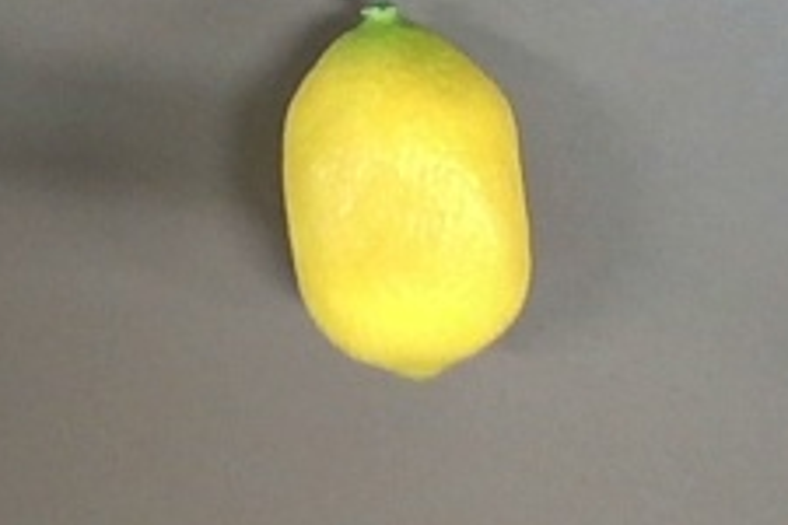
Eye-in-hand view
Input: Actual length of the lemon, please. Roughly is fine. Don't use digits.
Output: Ninety-one millimetres.
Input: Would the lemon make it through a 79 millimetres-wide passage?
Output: Yes.
